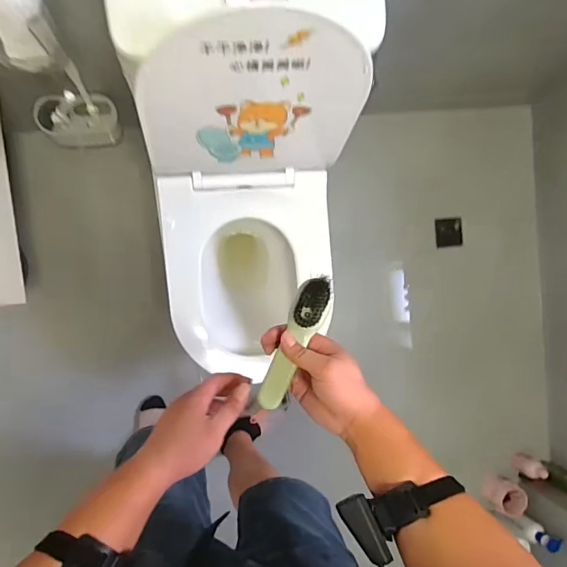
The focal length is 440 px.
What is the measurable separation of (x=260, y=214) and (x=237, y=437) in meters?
0.664

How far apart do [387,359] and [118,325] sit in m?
1.067

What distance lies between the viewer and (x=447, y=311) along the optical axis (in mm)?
1693

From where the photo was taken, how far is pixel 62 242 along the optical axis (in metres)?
1.482

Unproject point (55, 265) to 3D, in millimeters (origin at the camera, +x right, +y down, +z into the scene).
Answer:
(-778, -52, 1480)

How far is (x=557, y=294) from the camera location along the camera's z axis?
5.758ft

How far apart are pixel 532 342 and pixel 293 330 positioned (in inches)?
55.35

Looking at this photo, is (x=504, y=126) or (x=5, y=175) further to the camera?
(x=504, y=126)

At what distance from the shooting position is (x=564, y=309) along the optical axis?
1.736 meters

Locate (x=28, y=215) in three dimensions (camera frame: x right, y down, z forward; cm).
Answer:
(-81.1, -20.7, 139.5)

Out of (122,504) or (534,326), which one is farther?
(534,326)

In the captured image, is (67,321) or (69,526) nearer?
(69,526)

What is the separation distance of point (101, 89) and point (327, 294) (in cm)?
90.9

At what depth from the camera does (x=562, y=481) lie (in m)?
1.479

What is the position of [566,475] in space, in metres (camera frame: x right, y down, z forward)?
(0.975, 0.672, 1.487)

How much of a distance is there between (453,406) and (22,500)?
1587mm

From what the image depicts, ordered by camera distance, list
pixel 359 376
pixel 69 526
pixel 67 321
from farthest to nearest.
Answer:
pixel 67 321 > pixel 359 376 > pixel 69 526

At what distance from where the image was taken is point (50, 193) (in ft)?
4.652

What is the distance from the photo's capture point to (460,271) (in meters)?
1.671

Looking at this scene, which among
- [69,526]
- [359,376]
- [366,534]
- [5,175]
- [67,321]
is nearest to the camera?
[69,526]

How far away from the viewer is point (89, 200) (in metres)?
1.494

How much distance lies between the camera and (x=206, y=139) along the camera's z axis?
0.782 meters

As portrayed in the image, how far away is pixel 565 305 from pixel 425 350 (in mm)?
556
